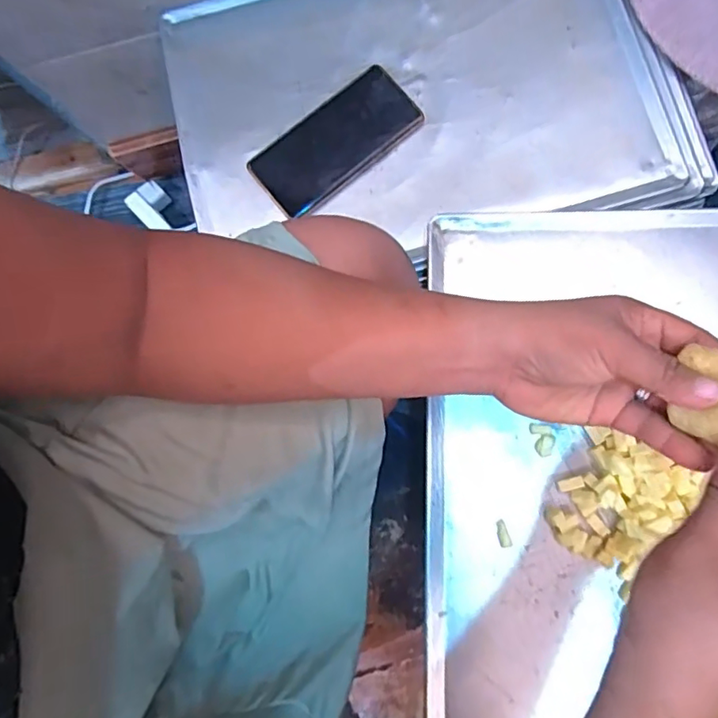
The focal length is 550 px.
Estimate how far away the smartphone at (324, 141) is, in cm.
51.4
